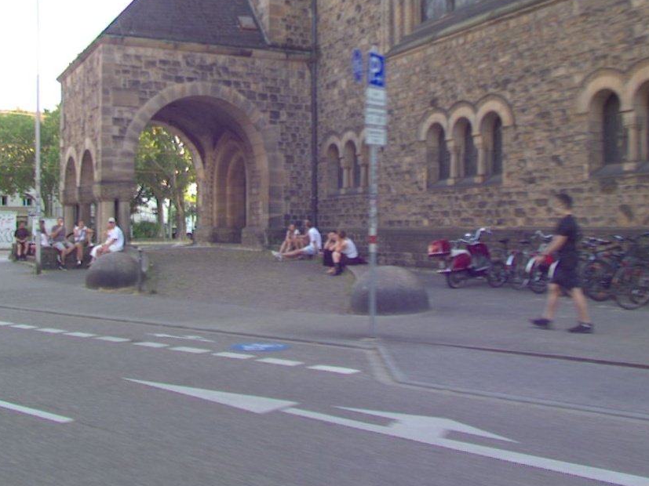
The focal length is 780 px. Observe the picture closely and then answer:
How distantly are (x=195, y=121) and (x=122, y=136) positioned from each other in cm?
580

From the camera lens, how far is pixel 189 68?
23639 millimetres

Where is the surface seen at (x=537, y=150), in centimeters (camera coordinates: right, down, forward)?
(449, -192, 1703)

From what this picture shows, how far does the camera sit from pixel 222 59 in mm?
24160

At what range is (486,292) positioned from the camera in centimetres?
1501

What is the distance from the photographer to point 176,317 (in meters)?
12.2

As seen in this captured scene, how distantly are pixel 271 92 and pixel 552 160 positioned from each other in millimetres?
10976

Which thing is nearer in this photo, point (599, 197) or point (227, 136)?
point (599, 197)

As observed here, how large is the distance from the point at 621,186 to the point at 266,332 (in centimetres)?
811

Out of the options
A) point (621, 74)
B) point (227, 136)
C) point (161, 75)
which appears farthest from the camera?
point (227, 136)

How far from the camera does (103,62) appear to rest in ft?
73.2

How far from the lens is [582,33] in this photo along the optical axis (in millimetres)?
15847

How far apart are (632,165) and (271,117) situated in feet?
41.4

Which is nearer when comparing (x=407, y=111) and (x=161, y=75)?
(x=407, y=111)

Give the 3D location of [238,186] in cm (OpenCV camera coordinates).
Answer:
(-325, -206, 2912)

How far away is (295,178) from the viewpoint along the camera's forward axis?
2538 centimetres

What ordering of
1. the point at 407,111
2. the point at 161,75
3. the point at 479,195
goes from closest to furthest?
the point at 479,195 → the point at 407,111 → the point at 161,75

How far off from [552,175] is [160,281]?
28.8 feet

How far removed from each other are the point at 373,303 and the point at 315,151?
1600 centimetres

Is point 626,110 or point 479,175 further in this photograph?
point 479,175

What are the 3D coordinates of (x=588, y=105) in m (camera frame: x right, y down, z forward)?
(5.17, -2.64, 15.82)

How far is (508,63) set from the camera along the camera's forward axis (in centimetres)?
1781

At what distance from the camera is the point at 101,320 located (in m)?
12.6
